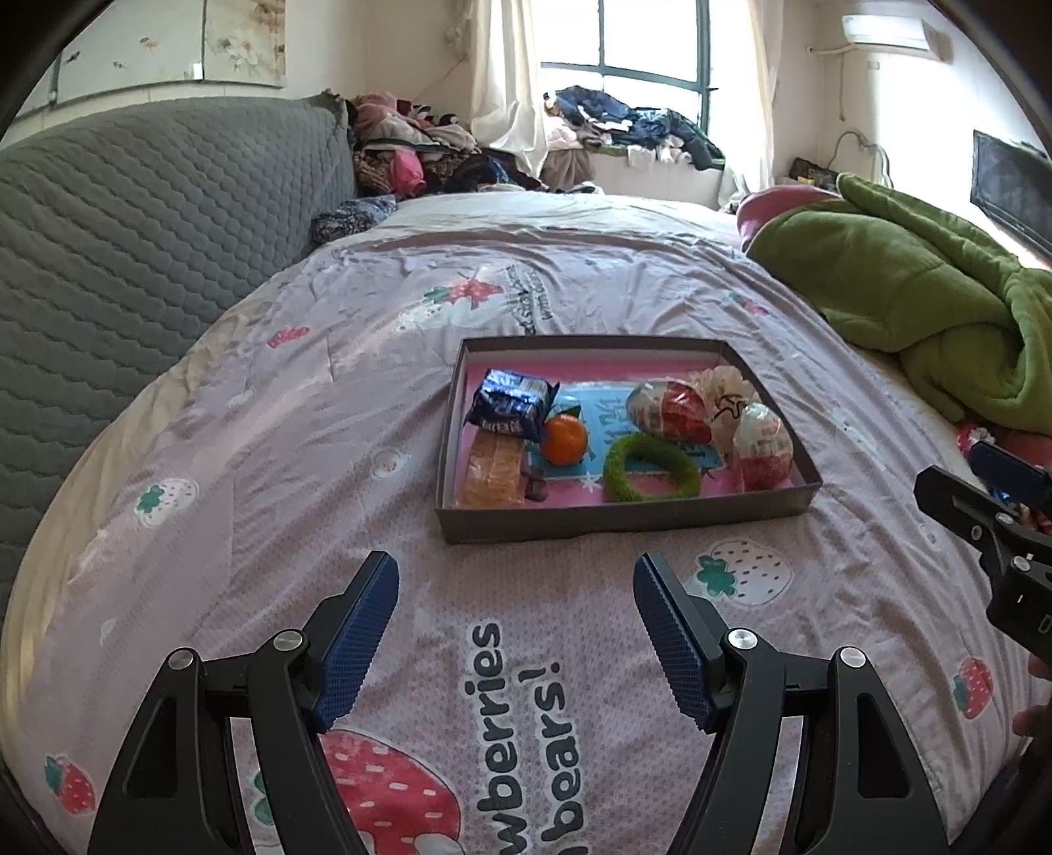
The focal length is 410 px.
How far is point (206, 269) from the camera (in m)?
0.60
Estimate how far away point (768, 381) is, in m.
0.41
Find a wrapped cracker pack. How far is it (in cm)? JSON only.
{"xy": [494, 471], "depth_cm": 28.6}
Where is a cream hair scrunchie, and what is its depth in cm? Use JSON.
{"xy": [724, 389], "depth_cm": 32.2}
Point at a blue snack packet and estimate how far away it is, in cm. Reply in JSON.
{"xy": [510, 403], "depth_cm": 29.6}
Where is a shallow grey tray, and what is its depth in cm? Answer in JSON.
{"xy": [625, 517], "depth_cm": 26.4}
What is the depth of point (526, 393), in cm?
30.5
